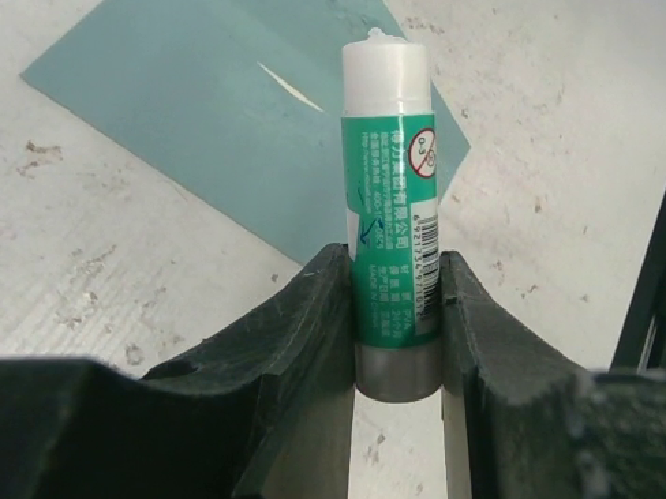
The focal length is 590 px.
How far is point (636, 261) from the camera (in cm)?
43.8
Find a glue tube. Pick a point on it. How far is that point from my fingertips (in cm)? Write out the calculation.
Where the fingertips would meet: pixel (396, 262), depth ≈ 14.9 cm
Glue tube: pixel (391, 203), depth ≈ 11.3 cm
Ahead = object depth - fingertip depth = 11.3 - 14.9 = -3.6 cm
Right of the fingertips ≈ 0.0 cm
Down from the fingertips ≈ -1.5 cm
Total distance = √(ahead² + right² + down²) = √((-3.6)² + 0.0² + (-1.5)²) = 3.9 cm
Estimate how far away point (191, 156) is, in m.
0.314
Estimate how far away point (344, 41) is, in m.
0.378
